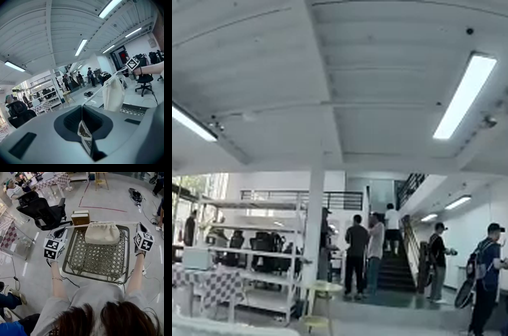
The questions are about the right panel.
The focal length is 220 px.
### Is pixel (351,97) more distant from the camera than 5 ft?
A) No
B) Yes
B)

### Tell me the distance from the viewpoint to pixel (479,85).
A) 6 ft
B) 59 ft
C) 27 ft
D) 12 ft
A)

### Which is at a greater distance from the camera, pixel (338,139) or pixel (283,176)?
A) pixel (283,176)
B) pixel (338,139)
A)

